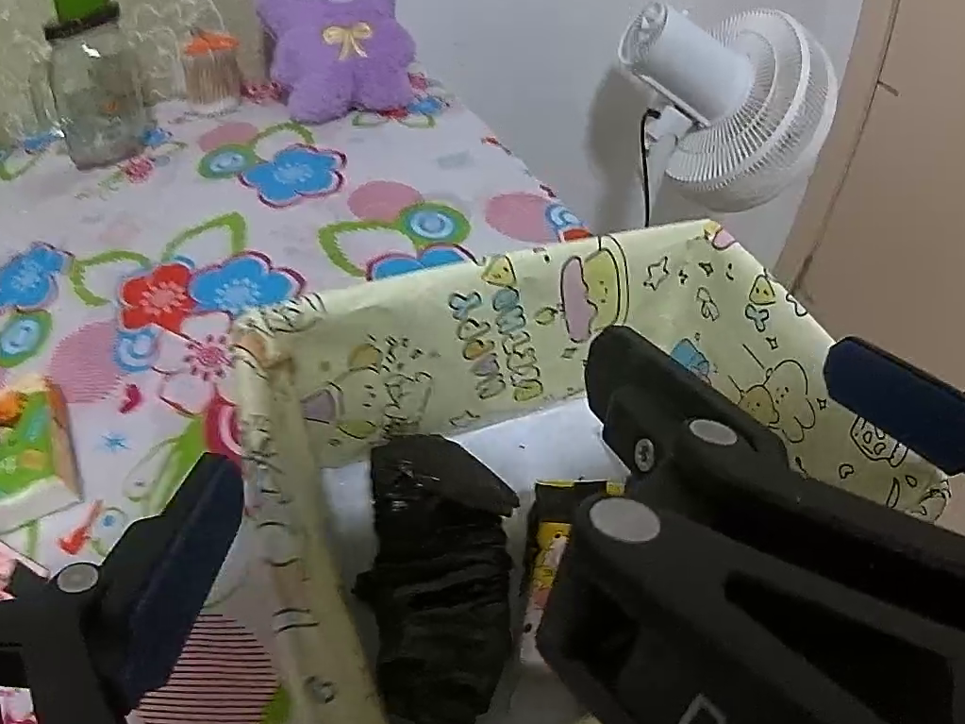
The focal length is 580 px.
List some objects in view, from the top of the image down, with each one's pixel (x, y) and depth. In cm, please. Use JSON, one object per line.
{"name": "toothpick container", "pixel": [212, 79], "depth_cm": 50.9}
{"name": "glass mason jar", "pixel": [94, 96], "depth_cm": 41.6}
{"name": "white electric fan", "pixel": [748, 108], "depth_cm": 59.3}

